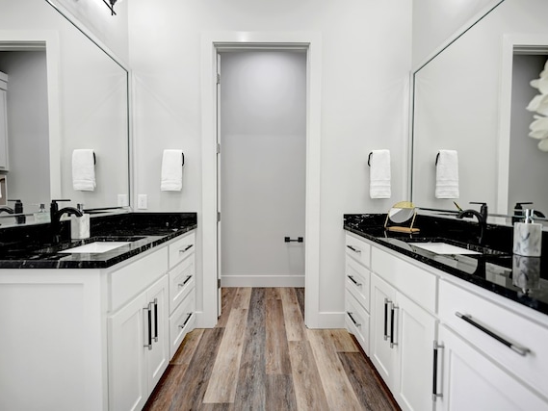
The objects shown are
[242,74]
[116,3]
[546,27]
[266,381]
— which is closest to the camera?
[546,27]

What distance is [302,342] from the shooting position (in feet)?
7.34

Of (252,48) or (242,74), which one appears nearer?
(252,48)

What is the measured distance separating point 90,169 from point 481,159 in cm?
233

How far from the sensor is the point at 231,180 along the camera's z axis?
11.2 ft

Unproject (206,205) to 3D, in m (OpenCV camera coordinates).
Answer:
(-0.54, 0.00, 2.42)

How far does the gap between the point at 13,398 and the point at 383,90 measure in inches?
110

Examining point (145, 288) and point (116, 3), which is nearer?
point (145, 288)

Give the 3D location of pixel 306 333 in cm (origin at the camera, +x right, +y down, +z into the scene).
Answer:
(26, 101, 238)

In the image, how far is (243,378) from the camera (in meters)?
1.78

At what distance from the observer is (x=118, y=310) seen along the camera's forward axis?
1211 mm

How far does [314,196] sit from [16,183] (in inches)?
71.8

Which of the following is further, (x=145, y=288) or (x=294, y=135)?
(x=294, y=135)

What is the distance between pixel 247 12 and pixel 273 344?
2536mm

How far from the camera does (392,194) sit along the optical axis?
2.48 meters

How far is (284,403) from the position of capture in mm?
1574

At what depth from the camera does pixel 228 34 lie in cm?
236

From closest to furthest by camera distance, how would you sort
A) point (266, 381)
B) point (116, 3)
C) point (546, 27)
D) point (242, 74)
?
point (546, 27), point (266, 381), point (116, 3), point (242, 74)

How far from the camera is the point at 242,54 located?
11.0 ft

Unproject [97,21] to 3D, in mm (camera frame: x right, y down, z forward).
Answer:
(-1175, -1227, 2014)

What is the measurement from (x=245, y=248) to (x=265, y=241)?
248 mm

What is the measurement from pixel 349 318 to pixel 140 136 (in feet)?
7.21

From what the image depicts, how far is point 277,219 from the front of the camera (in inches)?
136
